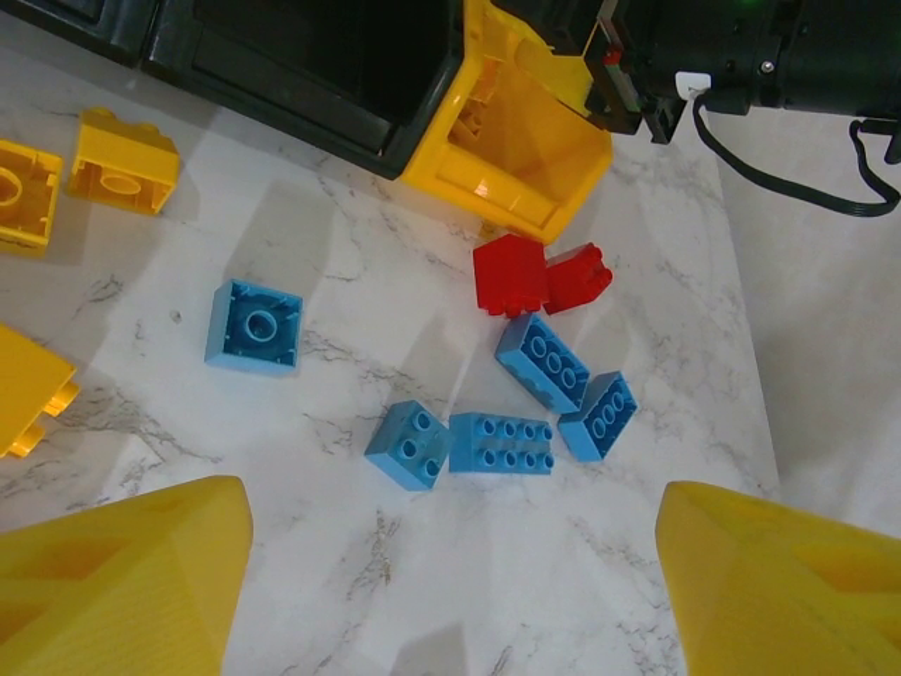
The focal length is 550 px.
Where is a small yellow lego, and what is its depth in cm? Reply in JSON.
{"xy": [127, 162], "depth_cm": 19.3}
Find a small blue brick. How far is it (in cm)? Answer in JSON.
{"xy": [589, 430], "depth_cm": 34.9}
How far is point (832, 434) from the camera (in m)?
0.596
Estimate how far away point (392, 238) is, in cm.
30.7
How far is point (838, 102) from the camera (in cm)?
21.1
